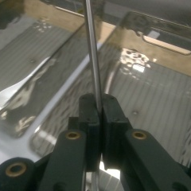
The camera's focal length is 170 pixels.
By my estimate, pixel (158, 114) is 269 mm from the camera.
From the lens, pixel (47, 71) is about 219 mm away.
The estimated depth of pixel (18, 74) from the camera is 290 mm.
The estimated depth of pixel (166, 29) from the camera is 288 mm.
Checking pixel (21, 128) against pixel (169, 62), the farther from the camera turns out to be pixel (169, 62).
As the crow flies, pixel (158, 114) to pixel (47, 71) is 175 mm.
